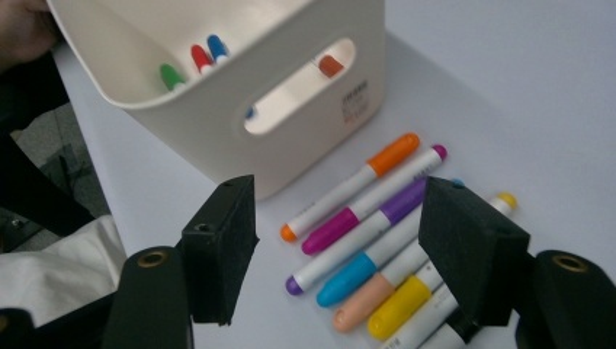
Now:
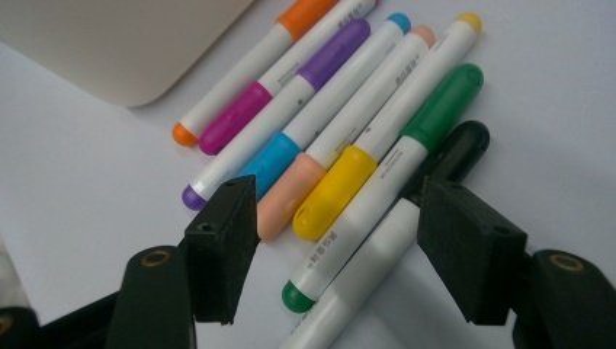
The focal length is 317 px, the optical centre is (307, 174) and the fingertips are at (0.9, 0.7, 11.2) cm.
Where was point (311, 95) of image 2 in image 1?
[388, 228]
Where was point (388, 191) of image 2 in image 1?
[438, 318]
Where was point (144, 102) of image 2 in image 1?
[260, 197]
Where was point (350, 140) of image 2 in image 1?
[413, 270]
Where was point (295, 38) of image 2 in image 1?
[379, 177]
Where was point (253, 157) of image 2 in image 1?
[341, 265]
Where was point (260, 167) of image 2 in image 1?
[346, 275]
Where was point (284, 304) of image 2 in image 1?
out of view
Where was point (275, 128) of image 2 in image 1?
[359, 248]
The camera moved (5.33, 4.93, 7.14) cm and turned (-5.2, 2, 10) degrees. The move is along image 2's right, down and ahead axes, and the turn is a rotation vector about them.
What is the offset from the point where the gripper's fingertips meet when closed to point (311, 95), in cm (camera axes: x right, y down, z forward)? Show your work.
Match in image 1: (388, 228)
Lens distortion: small
With the camera's turn undone = (388, 228) rotated by (5.2, -2, -10) degrees = (381, 185)
Disparity in y = 185 − 95 = 90 px
Pixels from centre = 185 − 174 = 11 px
Depth = (focal length × move down − pixels from centre × move ahead) / disparity = (317 × 4.93 − 11 × 7.14) / 90 = (1562.81 − 78.54) / 90 = 1484.27 / 90 = 16.5 cm
Right of the camera = (x − centre x) × depth / focal length = (311 − 307) × 16.5 / 317 = 0.2 cm
Down from the camera = (y − centre y) × depth / focal length = (95 − 174) × 16.5 / 317 = -4.1 cm
From the fingertips = (right, down, depth) − fingertips = (0.2, -4.1, 16.5) − (0.9, 0.7, 11.2) = (-0.7, -4.8, 5.3) cm
Between the fingers? no
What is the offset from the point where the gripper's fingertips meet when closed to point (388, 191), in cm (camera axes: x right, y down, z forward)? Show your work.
Match in image 1: (438, 318)
Lens distortion: small
With the camera's turn undone = (438, 318) rotated by (5.2, -2, -10) degrees = (441, 260)
Disparity in y = 260 − 191 = 69 px
Pixels from centre = 260 − 174 = 86 px
Depth = (focal length × move down − pixels from centre × move ahead) / disparity = (317 × 4.93 − 86 × 7.14) / 69 = (1562.81 − 614.04) / 69 = 948.77 / 69 = 13.8 cm
Right of the camera = (x − centre x) × depth / focal length = (388 − 307) × 13.8 / 317 = 3.5 cm
Down from the camera = (y − centre y) × depth / focal length = (191 − 174) × 13.8 / 317 = 0.7 cm
From the fingertips = (right, down, depth) − fingertips = (3.5, 0.7, 13.8) − (0.9, 0.7, 11.2) = (2.6, 0.0, 2.6) cm
Between the fingers? no
